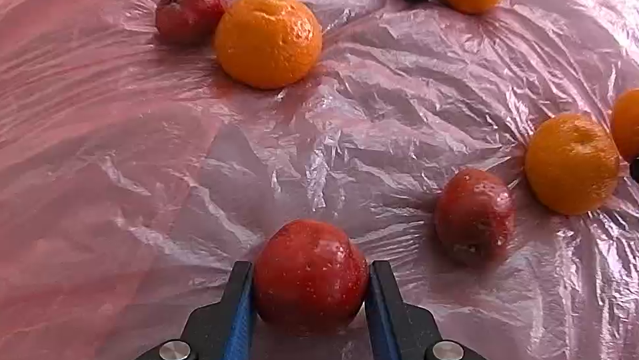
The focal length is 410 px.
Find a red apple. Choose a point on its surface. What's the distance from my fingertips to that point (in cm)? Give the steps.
Where the fingertips would meet: pixel (306, 274), depth ≈ 13.1 cm
Red apple: pixel (311, 276), depth ≈ 10.2 cm
Ahead = object depth - fingertip depth = 10.2 - 13.1 = -2.9 cm
Right of the fingertips ≈ 0.1 cm
Down from the fingertips ≈ -0.7 cm
Distance = sqrt(ahead^2 + right^2 + down^2) = sqrt((-2.9)^2 + 0.1^2 + (-0.7)^2) = 3.0 cm
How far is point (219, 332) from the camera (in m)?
0.084
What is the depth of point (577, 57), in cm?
18.7
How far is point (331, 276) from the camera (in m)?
0.103
